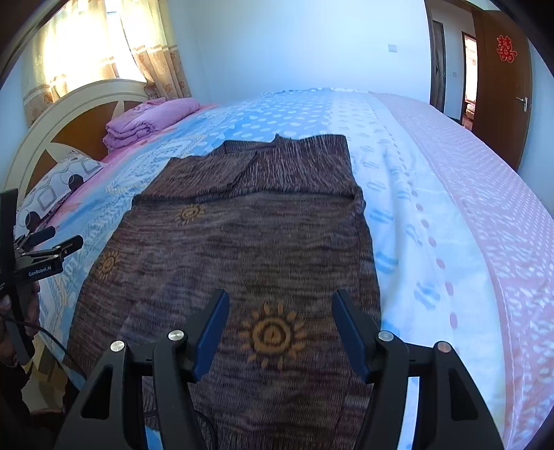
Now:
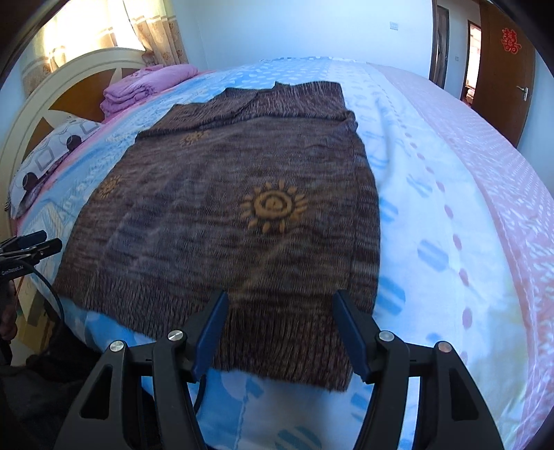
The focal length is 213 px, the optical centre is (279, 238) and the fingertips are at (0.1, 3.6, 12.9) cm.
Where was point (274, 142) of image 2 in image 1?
[274, 239]
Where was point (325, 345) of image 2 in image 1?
out of view
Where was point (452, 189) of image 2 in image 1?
[462, 287]
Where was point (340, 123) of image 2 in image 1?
[347, 206]
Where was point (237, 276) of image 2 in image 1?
[239, 404]
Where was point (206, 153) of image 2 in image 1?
[201, 250]
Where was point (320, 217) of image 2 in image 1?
[318, 357]
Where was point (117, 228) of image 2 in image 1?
[120, 330]
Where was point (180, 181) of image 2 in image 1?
[177, 288]
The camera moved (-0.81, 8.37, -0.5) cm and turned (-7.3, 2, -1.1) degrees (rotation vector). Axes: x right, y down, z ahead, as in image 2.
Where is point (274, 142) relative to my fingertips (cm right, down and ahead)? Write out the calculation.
In image 1: (274, 239)
Lens distortion: too large to triangulate
Estimated depth ~ 23.2 cm
Right of the camera ~ -0.5 cm
Down from the camera ~ -11.2 cm
From the fingertips = (right, down, depth) - fingertips = (-0.5, -11.2, 23.2) - (0.1, 3.6, 12.9) = (-0.6, -14.8, 10.3) cm
Between the fingers? no
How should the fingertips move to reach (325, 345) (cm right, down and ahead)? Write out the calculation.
In image 1: out of view, so can't triangulate
Estimated depth ~ 10.7 cm
Right of the camera ~ 2.6 cm
Down from the camera ~ 6.0 cm
From the fingertips = (right, down, depth) - fingertips = (2.6, 6.0, 10.7) - (0.1, 3.6, 12.9) = (2.5, 2.4, -2.2) cm
Between the fingers? maybe
